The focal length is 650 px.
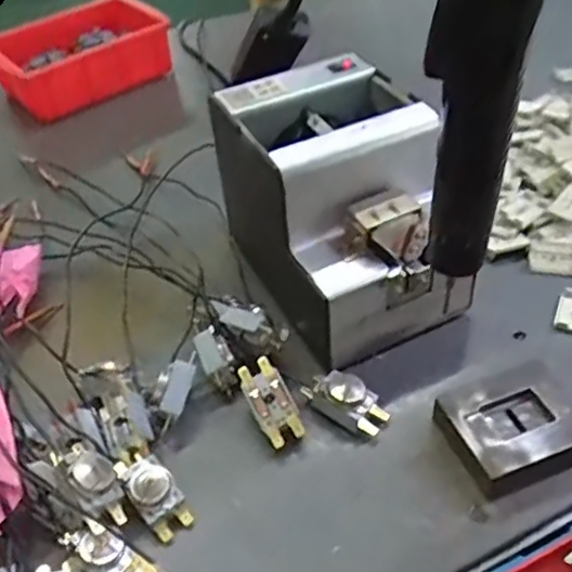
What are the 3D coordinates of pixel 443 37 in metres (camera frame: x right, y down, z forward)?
(0.070, -0.110, 0.288)

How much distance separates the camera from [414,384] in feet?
1.80

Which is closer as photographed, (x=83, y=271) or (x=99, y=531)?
(x=99, y=531)

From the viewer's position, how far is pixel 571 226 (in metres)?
0.55

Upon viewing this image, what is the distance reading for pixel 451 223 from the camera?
1.147ft

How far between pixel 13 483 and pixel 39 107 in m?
0.48

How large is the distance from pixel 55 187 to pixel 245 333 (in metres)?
0.31

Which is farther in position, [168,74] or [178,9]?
[178,9]

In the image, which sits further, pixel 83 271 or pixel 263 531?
pixel 83 271

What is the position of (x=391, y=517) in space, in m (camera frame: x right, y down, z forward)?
(0.065, 0.142, 0.400)

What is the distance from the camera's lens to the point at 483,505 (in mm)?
395

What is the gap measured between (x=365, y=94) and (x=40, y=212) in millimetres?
331

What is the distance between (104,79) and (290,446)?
52.4 centimetres

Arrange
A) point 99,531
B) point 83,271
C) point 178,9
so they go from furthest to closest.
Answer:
point 178,9, point 83,271, point 99,531

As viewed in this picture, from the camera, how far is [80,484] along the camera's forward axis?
0.38 metres

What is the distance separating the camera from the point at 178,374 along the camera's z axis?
443mm

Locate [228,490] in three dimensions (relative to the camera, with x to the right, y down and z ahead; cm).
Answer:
(-3.7, 13.0, 41.5)

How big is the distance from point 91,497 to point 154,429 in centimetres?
7.2

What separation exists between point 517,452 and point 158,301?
1.002 ft

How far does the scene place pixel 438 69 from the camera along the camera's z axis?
30.4 cm

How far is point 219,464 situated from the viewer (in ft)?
1.41

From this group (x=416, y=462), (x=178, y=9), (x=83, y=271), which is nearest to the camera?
(x=416, y=462)

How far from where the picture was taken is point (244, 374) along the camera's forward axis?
443mm
